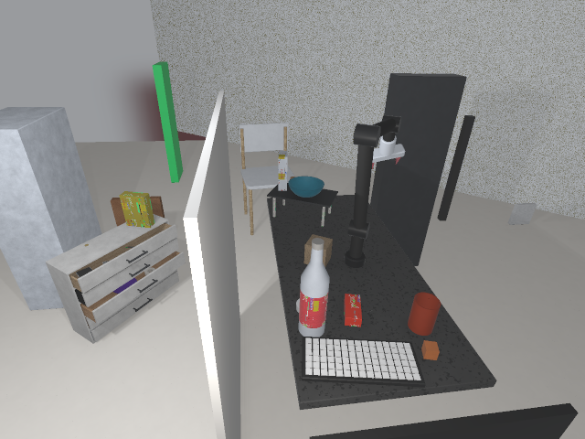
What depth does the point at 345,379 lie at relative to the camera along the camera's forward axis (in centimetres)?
83.6

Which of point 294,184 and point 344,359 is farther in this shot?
point 294,184

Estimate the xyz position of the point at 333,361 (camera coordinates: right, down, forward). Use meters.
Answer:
(0.104, 0.363, 0.875)

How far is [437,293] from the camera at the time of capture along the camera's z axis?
2.374 m

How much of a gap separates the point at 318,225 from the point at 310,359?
27.95 inches

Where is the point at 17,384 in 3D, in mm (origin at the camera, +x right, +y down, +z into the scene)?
(-1370, 823, 1708)

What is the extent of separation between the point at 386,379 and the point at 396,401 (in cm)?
101.9

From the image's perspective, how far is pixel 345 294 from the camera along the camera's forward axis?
1075 mm

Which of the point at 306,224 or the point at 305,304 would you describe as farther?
the point at 306,224

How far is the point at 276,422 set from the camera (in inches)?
62.00

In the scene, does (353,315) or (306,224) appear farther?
(306,224)

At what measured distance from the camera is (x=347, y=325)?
3.286 feet

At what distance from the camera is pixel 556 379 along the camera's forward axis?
1.810m

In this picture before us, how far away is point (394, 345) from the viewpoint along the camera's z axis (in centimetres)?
92.5

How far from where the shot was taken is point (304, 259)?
1247 millimetres

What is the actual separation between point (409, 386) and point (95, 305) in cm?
174.9

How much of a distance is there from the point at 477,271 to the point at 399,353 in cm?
203.5
